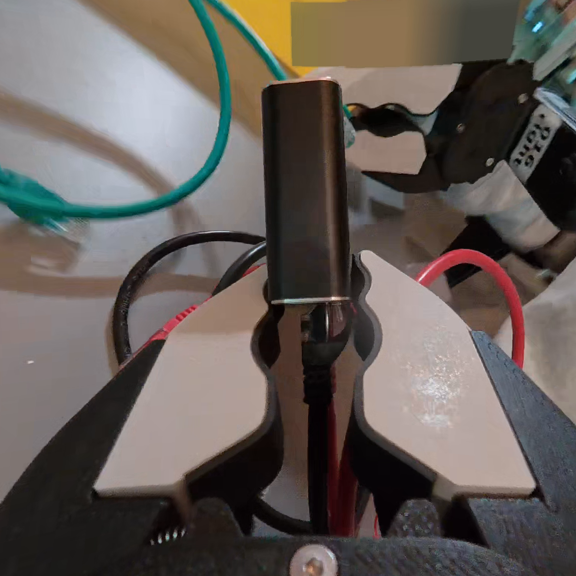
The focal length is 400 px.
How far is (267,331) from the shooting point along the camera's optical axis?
10.3 centimetres

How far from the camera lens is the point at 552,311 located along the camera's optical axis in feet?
1.05

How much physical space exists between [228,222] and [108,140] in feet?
0.24

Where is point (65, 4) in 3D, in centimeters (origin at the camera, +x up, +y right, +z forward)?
(17.0, -13.1, 26.0)

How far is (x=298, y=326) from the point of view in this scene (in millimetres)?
232

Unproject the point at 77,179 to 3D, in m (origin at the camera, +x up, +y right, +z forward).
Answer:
(0.051, -0.098, 0.202)

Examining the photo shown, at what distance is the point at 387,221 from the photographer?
1.173 feet

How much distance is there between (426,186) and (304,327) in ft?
0.63

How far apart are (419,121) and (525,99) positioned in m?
0.06

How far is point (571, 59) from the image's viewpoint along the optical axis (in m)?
3.70

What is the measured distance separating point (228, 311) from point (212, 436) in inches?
1.50

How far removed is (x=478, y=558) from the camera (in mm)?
48

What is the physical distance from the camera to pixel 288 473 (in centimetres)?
18.2

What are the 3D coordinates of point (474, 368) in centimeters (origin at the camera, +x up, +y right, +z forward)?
(-1.7, 4.0, 8.1)

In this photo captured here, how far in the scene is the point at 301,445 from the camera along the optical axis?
0.19 meters

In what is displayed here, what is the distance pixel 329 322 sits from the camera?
0.11m
